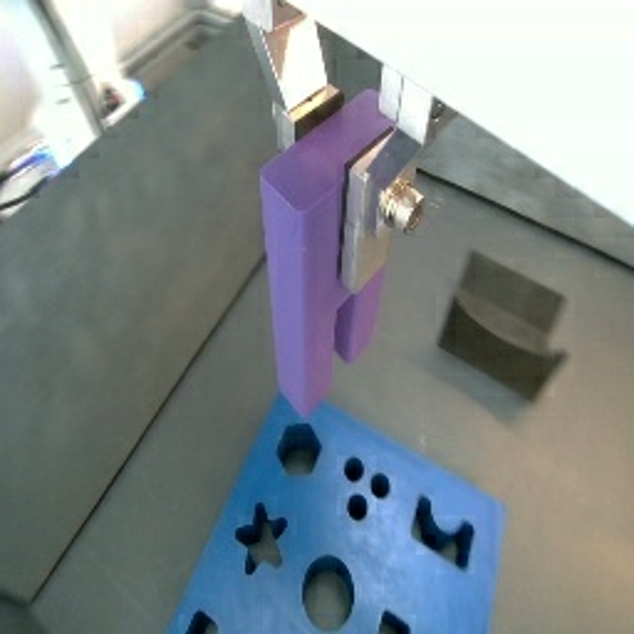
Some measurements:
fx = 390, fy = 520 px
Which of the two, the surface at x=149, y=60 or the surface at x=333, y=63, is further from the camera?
Of the surface at x=149, y=60 and the surface at x=333, y=63, the one with the larger depth is the surface at x=149, y=60.

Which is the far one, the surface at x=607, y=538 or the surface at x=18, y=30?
From the camera's viewpoint, the farther of the surface at x=607, y=538 and the surface at x=18, y=30 is the surface at x=18, y=30.

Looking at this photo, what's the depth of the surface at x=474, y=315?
The surface at x=474, y=315 lies at roughly 42.7 cm from the camera.

